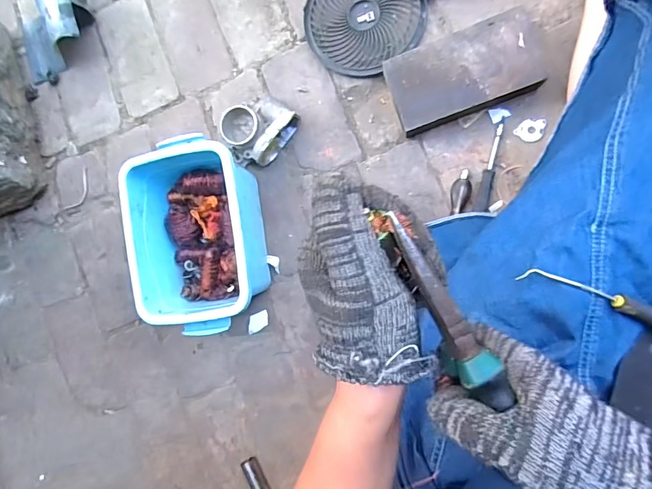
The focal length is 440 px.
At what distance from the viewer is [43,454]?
89.9 centimetres

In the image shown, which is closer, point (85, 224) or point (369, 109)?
point (369, 109)

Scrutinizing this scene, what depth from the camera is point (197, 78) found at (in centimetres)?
82.9

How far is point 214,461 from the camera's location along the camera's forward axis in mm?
824

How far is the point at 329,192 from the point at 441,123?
0.583 m

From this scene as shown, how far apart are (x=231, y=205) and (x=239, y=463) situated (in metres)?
0.495

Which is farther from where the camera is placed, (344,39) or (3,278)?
(3,278)

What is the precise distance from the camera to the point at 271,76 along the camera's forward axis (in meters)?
0.789

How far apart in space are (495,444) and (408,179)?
0.579 metres

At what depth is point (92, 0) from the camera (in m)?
0.843

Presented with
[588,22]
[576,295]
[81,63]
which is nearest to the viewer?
[576,295]

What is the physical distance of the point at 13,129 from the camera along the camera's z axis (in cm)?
79.7

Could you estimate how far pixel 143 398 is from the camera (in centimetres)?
84.8

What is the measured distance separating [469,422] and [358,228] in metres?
0.114

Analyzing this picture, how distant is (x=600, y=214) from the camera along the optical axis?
0.353 meters

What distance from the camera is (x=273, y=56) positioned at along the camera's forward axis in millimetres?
797

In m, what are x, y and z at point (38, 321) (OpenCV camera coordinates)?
(-0.585, 0.157, 0.888)

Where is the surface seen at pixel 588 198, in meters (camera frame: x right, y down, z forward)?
(0.210, -0.037, 0.358)

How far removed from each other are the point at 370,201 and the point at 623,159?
240 mm

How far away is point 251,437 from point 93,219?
1.713 ft

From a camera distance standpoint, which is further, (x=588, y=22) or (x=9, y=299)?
(x=9, y=299)

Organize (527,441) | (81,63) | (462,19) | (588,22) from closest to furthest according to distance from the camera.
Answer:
(527,441)
(588,22)
(462,19)
(81,63)

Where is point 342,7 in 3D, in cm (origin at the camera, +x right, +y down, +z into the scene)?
(2.7, -40.2, 76.0)
